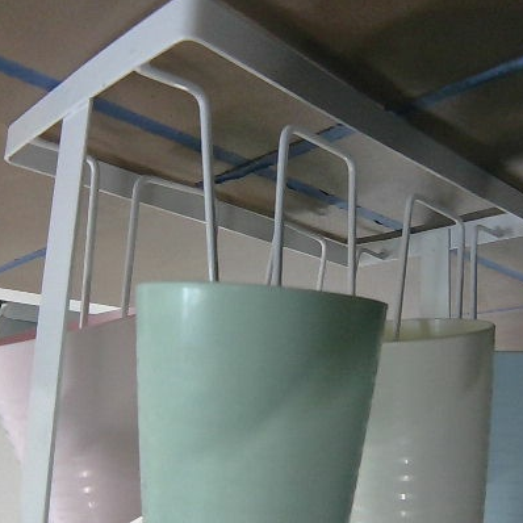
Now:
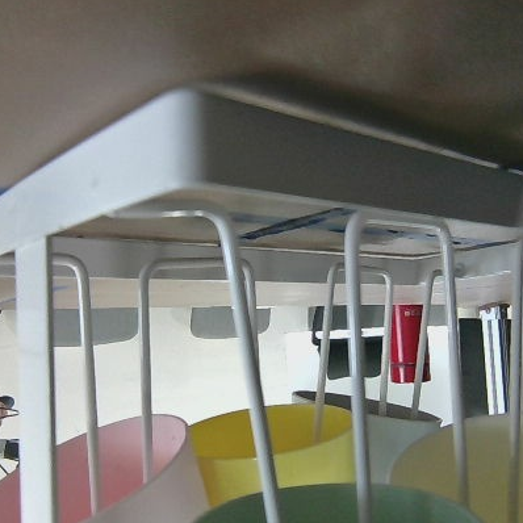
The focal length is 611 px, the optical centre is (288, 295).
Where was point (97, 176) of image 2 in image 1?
[131, 48]
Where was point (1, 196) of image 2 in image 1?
[55, 88]
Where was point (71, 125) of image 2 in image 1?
[120, 18]
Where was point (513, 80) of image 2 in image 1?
[366, 14]
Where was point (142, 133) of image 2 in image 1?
[162, 16]
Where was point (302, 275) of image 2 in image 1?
[257, 231]
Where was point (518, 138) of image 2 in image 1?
[385, 75]
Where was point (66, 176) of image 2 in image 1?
[109, 56]
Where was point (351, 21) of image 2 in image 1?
out of view
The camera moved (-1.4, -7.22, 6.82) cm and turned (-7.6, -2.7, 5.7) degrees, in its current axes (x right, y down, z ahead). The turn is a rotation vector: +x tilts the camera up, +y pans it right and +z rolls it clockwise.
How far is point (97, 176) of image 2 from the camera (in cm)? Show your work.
Same point in image 1: (131, 48)
Lens distortion: small
Without the rotation = (131, 48) rotated by (7.6, 2.7, -5.7) degrees = (123, -31)
Shift in y = -31 - 176 = -207 px
Pixels from centre = -31 - 295 = -326 px
Depth = (focal length * move down - pixels from centre * move ahead) / shift = (611 * (-7.22) - (-326) * 6.82) / (-207) = (-4411.42 - (-2223.32)) / (-207) = -2188.1 / (-207) = 10.6 cm
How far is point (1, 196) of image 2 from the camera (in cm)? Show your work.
Same point in image 1: (55, 88)
Lens distortion: small
Without the rotation = (55, 88) rotated by (7.6, 2.7, -5.7) degrees = (52, 22)
Shift in y = 22 - 196 = -174 px
Pixels from centre = 22 - 295 = -273 px
Depth = (focal length * move down - pixels from centre * move ahead) / shift = (611 * (-7.22) - (-273) * 6.82) / (-174) = (-4411.42 - (-1861.86)) / (-174) = -2549.56 / (-174) = 14.7 cm
